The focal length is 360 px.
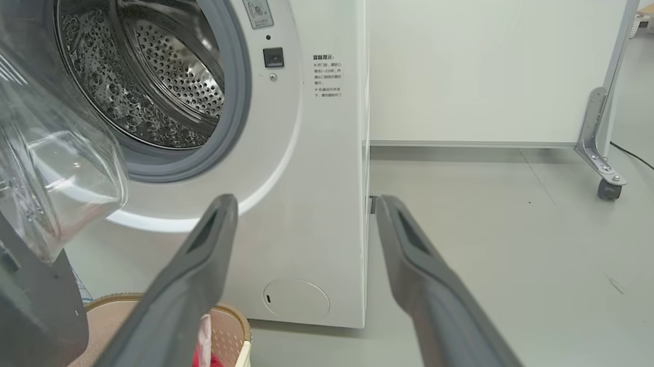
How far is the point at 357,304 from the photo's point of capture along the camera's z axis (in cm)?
53.9

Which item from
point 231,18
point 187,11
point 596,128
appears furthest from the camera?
point 596,128

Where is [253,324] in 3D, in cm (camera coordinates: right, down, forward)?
(-12.7, 24.2, 60.8)

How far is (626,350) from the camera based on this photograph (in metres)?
0.56

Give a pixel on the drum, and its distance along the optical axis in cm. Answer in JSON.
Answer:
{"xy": [147, 56], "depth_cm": 71.5}

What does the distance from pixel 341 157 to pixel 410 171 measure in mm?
682

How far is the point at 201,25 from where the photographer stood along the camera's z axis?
2.173ft

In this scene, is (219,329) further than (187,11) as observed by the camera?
No

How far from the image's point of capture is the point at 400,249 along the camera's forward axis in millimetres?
85

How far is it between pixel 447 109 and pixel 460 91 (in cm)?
5.7

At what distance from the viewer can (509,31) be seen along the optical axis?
85.0cm

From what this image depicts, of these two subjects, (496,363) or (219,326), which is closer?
(496,363)

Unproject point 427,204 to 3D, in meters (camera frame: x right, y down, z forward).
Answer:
(0.244, 0.051, 0.910)

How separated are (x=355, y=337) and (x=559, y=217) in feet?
1.85

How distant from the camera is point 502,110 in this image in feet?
3.17

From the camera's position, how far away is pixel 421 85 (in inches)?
37.49

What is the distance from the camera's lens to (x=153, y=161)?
0.47m

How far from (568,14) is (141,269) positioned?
1009 millimetres
